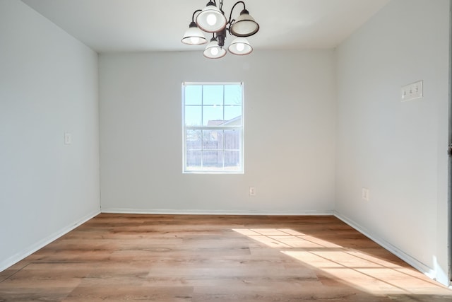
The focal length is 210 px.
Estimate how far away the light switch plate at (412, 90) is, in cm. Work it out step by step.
Opposite edges: (401, 90), (423, 90)
Real span ~ 18.7 cm
Span in pixels = 423 - 401 = 22 px
Distance = focal length * real span / span in pixels = 210 * 18.7 / 22 = 178.5 cm
